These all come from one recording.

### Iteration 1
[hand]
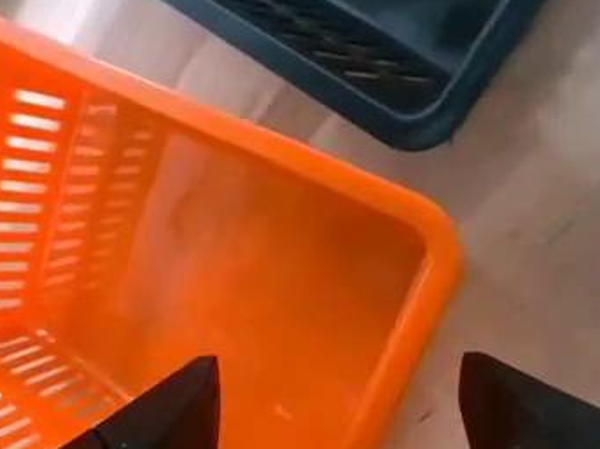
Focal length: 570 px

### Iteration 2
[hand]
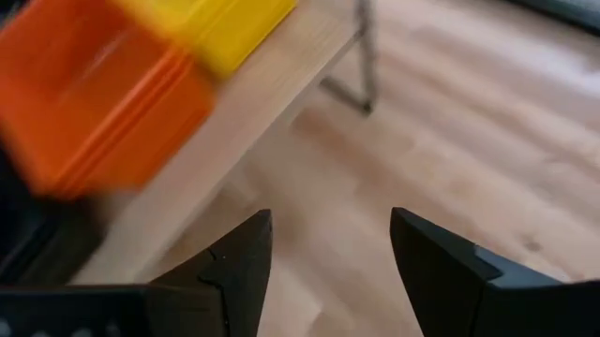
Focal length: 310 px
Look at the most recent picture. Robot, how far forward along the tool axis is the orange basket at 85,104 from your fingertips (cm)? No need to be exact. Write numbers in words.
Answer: Eighteen centimetres
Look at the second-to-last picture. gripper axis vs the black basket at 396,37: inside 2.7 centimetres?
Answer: No
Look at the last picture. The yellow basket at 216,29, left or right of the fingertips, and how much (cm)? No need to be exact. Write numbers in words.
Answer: Left: seven centimetres
